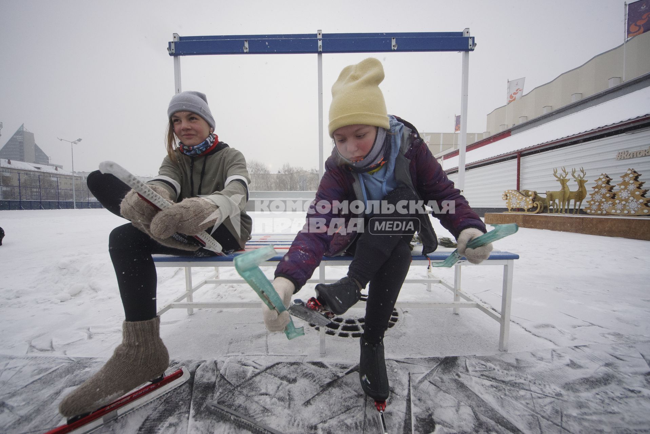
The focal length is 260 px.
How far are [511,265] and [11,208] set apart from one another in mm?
29732

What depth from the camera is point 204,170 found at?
5.21ft

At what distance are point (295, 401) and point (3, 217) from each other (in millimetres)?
17436

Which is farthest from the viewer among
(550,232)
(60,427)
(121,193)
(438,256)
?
(550,232)

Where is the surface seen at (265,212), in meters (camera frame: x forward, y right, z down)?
(12.45, -2.90, -0.24)

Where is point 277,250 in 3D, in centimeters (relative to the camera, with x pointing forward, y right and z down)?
(164, -31, 22)

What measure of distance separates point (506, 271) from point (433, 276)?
1.11 metres

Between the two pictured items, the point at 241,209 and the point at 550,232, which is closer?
the point at 241,209

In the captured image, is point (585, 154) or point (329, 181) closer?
point (329, 181)

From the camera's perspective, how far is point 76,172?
46656mm

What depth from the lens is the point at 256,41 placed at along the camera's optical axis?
96.7 inches

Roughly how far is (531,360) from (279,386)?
1.35 m

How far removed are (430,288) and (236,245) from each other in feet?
6.48

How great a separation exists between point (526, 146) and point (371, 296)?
10.4 m

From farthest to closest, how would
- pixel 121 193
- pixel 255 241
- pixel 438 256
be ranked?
pixel 255 241, pixel 438 256, pixel 121 193

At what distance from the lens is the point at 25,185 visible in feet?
104

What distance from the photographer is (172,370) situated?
1341mm

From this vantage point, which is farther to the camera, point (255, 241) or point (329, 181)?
point (255, 241)

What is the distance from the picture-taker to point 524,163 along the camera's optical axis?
889 centimetres

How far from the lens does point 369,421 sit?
1033 millimetres

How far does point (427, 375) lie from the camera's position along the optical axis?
130cm

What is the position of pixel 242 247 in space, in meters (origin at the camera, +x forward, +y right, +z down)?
(1.55, -0.50, 0.19)

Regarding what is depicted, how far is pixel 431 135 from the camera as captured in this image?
3009 cm
